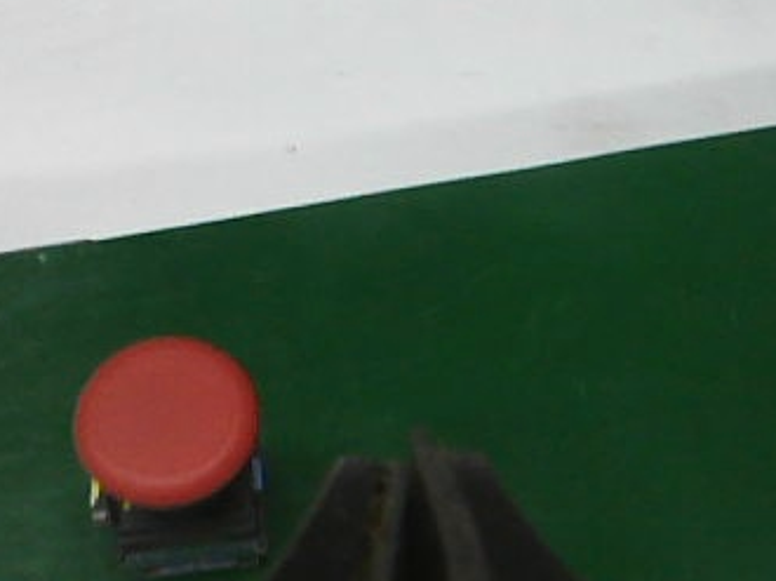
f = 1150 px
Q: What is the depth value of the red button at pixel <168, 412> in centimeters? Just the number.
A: 25.0
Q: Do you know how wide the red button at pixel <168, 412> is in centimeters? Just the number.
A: 3.9
